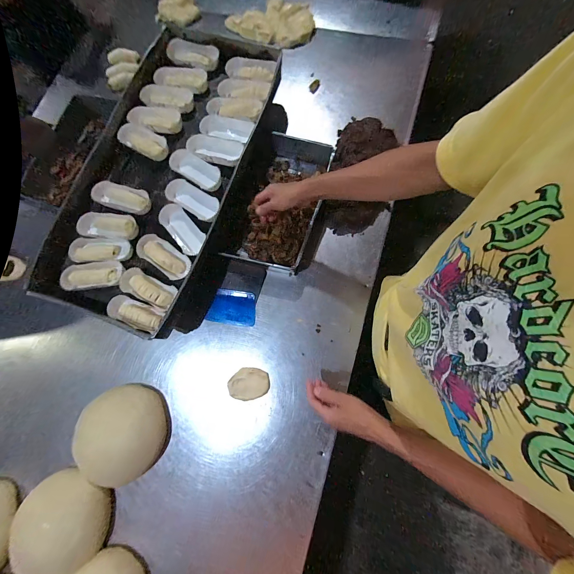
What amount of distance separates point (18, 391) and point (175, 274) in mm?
528

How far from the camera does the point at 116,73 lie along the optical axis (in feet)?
2.715

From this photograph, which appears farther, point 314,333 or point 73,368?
point 73,368

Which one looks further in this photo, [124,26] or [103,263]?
[124,26]

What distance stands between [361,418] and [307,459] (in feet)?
0.764

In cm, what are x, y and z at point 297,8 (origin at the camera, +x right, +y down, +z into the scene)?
(3.3, -89.4, 82.6)

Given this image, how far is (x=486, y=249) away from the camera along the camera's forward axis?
22.6 cm

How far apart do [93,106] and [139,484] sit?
1.025m

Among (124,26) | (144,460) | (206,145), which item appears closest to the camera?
(144,460)

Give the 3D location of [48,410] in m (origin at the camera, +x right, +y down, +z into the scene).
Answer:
(-0.628, 0.326, 0.676)

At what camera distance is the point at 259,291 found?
26.46 inches

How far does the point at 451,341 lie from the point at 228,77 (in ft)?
2.725

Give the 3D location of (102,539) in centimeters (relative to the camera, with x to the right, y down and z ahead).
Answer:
(-39.5, 54.0, 54.9)

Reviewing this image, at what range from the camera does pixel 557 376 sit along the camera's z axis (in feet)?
0.543

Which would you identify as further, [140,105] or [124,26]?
[124,26]

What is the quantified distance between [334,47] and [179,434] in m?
1.195

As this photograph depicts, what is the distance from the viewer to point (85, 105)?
75.6 cm

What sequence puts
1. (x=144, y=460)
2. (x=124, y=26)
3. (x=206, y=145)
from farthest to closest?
(x=124, y=26), (x=206, y=145), (x=144, y=460)

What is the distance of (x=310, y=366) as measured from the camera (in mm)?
619

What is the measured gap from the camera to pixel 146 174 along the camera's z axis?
66.3 cm

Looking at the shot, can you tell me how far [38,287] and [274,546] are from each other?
820mm

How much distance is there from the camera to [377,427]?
42.6cm

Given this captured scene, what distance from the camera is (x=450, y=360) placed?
265 millimetres
